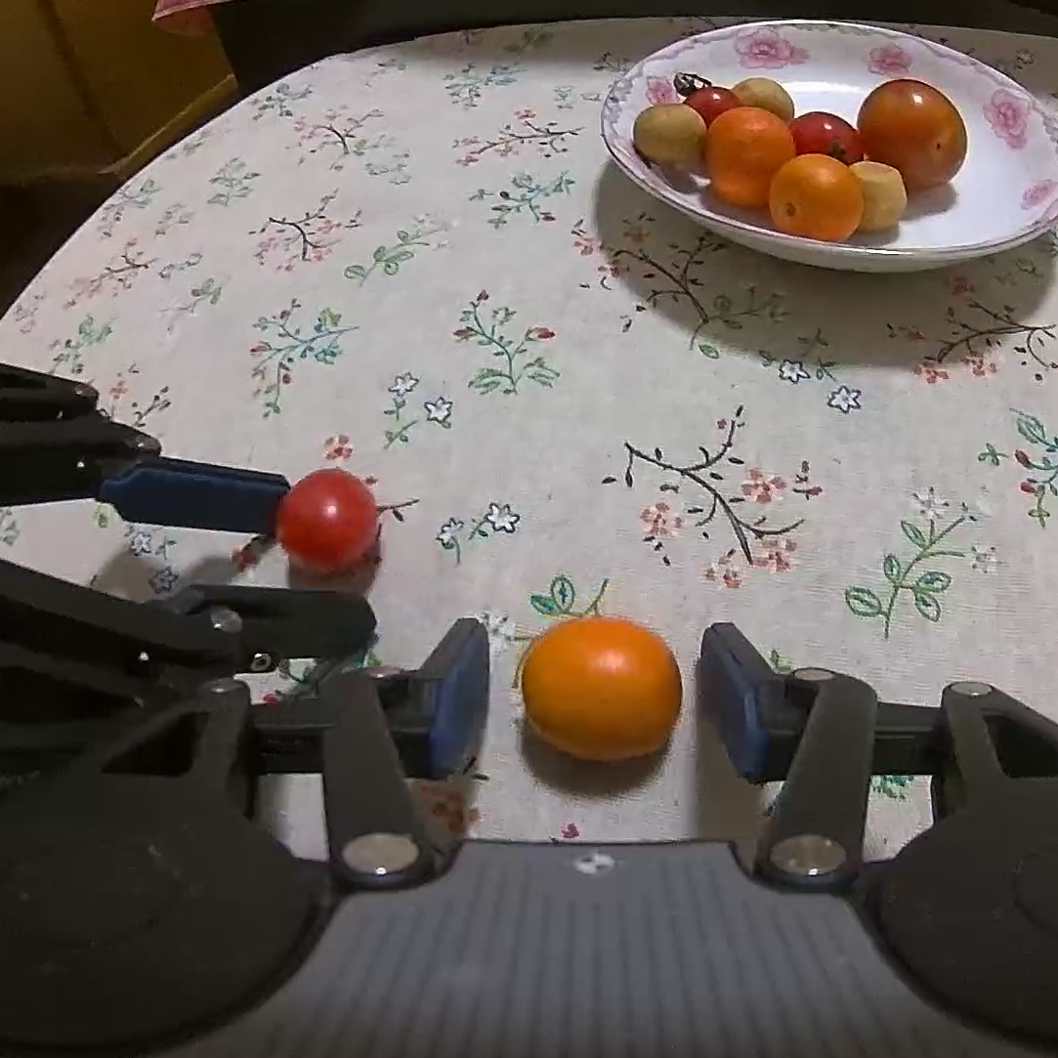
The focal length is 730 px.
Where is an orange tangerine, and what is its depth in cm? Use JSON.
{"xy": [602, 700], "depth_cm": 12.6}
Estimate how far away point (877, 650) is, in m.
0.161
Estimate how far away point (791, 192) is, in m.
0.213
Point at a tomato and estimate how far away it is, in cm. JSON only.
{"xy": [328, 520], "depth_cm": 17.6}
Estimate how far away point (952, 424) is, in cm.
19.3
